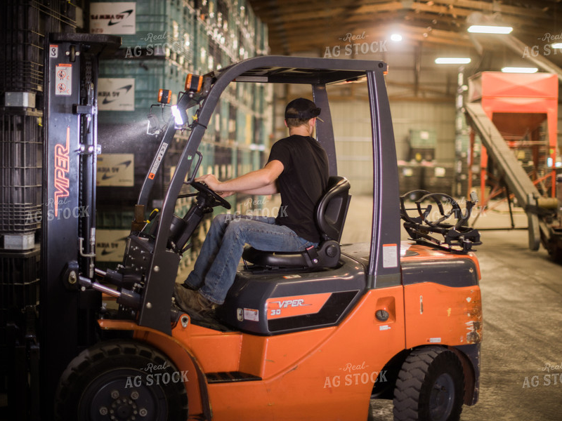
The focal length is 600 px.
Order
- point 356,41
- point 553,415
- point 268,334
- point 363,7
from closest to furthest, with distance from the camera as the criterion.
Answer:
point 268,334 < point 553,415 < point 363,7 < point 356,41

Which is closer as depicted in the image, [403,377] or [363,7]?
[403,377]

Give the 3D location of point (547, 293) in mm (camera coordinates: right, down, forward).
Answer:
(3519, 1099, 7849)

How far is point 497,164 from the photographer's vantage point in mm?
13747

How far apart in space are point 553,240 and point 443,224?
6959 mm

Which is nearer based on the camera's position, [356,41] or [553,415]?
[553,415]

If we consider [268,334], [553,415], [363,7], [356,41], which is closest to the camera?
[268,334]

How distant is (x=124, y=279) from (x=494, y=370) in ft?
10.9

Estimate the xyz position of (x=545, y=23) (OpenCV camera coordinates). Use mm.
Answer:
(9964, -7052, 22400)

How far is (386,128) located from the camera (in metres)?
3.40

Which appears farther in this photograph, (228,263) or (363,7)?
(363,7)

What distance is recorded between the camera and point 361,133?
99.4ft

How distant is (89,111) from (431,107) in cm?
2900

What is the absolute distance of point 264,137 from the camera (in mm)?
17675

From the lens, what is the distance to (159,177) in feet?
21.6

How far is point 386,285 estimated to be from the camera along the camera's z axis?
11.4 feet

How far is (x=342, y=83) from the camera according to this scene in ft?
13.7

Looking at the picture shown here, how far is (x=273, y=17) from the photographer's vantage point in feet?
65.0

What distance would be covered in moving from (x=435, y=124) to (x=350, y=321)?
28.5 m

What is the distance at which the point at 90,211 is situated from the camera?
330cm

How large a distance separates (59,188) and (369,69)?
182cm

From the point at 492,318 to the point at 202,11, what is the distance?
218 inches

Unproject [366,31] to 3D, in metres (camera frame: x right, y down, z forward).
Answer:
(3.61, -7.60, 25.22)
